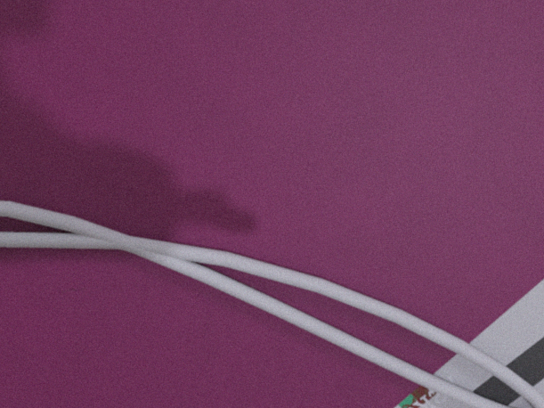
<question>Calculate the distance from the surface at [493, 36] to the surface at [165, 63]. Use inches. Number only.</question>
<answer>4.9</answer>
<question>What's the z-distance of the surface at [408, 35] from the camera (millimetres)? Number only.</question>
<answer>211</answer>
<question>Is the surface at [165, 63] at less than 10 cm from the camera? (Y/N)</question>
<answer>N</answer>
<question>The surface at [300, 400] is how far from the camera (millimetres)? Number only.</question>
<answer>247</answer>
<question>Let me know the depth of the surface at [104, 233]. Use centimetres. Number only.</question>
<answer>22.2</answer>
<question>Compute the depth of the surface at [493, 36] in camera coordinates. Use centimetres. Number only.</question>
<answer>21.2</answer>
